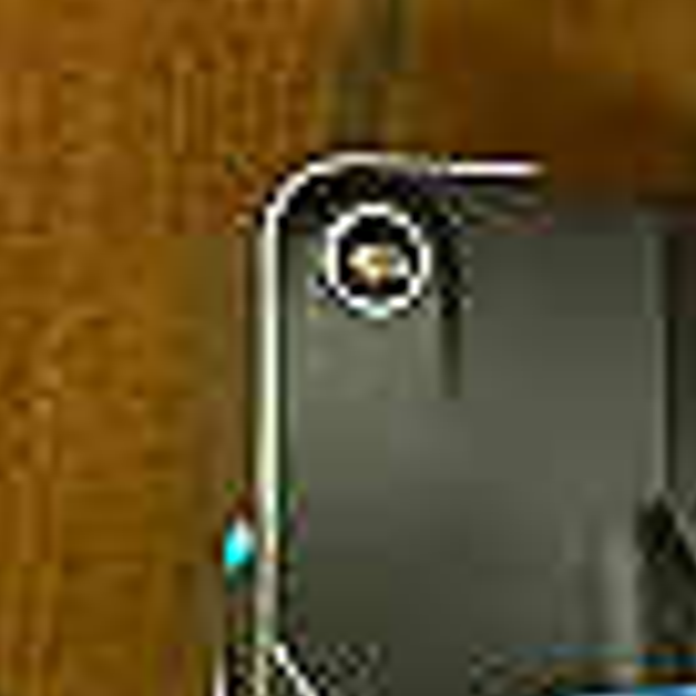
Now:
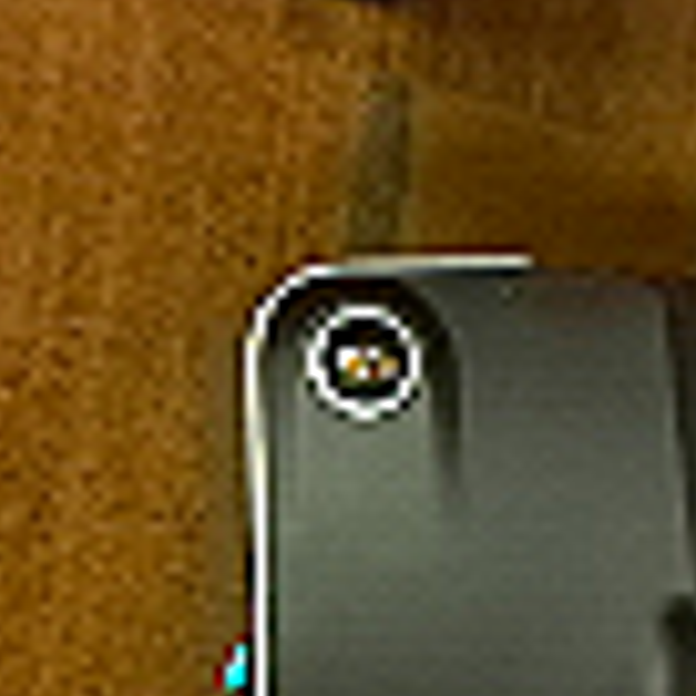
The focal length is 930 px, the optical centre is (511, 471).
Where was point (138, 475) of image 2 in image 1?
[116, 348]
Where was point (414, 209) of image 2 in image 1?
[404, 93]
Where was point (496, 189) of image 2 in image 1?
[486, 79]
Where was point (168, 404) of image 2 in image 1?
[148, 278]
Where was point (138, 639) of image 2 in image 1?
[114, 510]
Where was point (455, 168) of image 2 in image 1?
[447, 54]
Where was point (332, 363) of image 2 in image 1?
[344, 258]
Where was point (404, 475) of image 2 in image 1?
[408, 373]
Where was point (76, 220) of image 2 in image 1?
[55, 77]
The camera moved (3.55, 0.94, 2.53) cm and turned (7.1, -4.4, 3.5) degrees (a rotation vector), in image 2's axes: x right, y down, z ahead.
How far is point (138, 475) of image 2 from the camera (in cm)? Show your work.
Match in image 1: (116, 348)
Lens distortion: small
Corrected for the turn = (116, 348) rotated by (-7.1, 4.4, -3.5) degrees = (197, 487)
Shift in x = 197 - 138 = 59 px
Pixels from centre = 197 - 511 = -314 px
Depth = (focal length · move right - pixels from centre · move ahead) / shift = (930 · 3.55 - (-314) · 2.53) / 59 = (3301.5 - (-794.42)) / 59 = 4095.92 / 59 = 69.4 cm
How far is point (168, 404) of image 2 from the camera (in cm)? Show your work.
Match in image 1: (148, 278)
Lens distortion: small
Corrected for the turn = (148, 278) rotated by (-7.1, 4.4, -3.5) degrees = (226, 419)
Shift in x = 226 - 168 = 58 px
Pixels from centre = 226 - 511 = -285 px
Depth = (focal length · move right - pixels from centre · move ahead) / shift = (930 · 3.55 - (-285) · 2.53) / 58 = (3301.5 - (-721.05)) / 58 = 4022.55 / 58 = 69.4 cm
